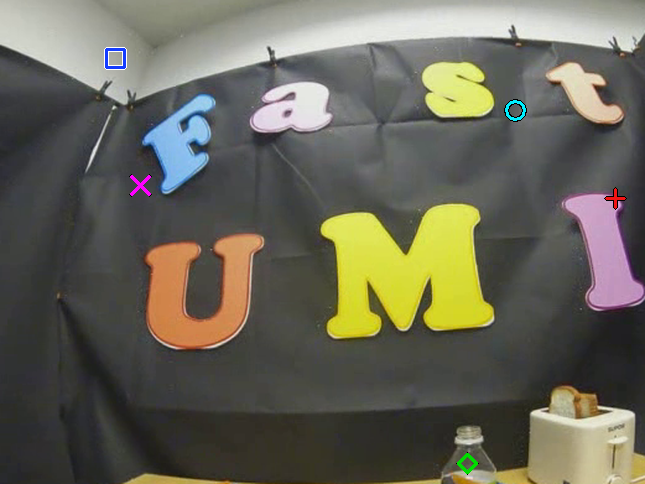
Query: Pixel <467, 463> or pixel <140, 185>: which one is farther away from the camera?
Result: Pixel <140, 185> is more distant.
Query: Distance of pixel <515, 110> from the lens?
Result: Its depth is about 0.887 m.
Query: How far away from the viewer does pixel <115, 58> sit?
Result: 1.331 m, roughly.
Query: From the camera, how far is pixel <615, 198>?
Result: That's 0.720 m.
